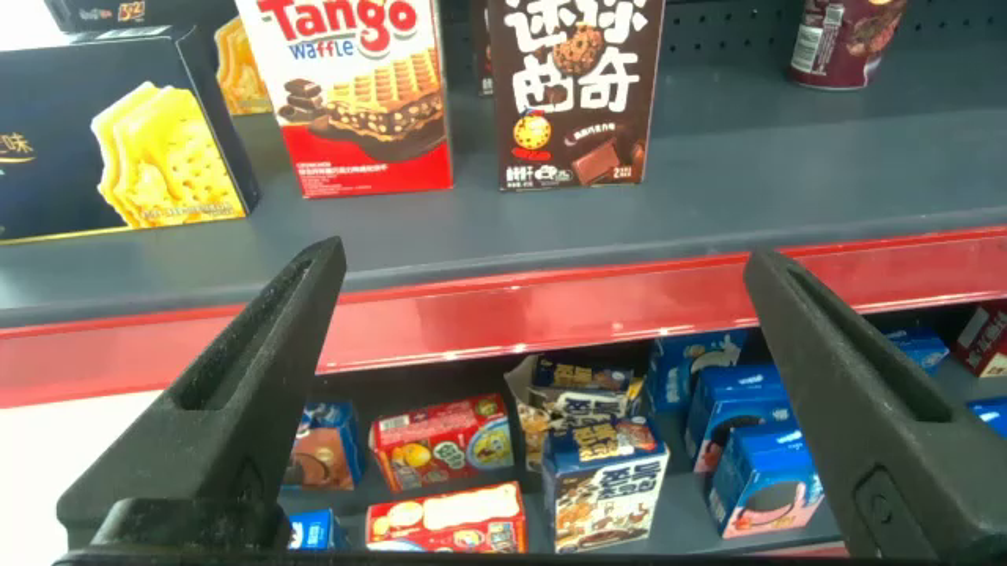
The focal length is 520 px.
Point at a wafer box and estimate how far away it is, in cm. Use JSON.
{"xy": [354, 95], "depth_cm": 29.2}
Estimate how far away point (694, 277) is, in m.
0.262
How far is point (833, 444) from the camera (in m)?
0.091
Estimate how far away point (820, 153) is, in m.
0.350
